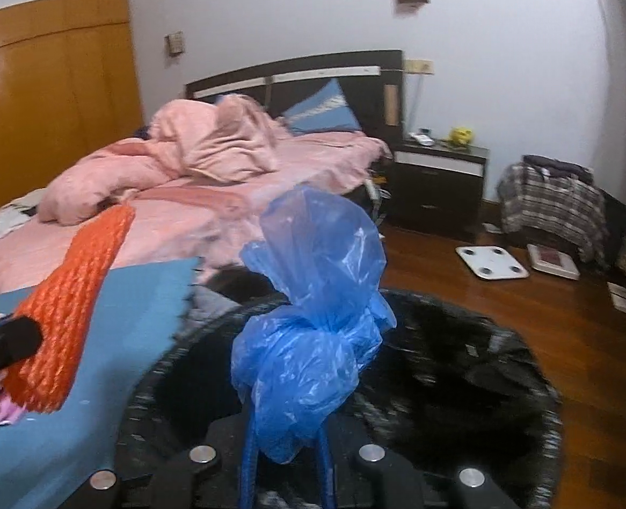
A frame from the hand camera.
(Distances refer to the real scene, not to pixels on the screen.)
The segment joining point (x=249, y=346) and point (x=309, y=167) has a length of 128.5 centimeters.
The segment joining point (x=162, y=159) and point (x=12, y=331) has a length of 131.2 centimeters.
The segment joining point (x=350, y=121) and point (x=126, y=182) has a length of 126.1 centimeters.
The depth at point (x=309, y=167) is 132.5 centimeters.
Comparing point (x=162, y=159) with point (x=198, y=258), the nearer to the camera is point (x=198, y=258).
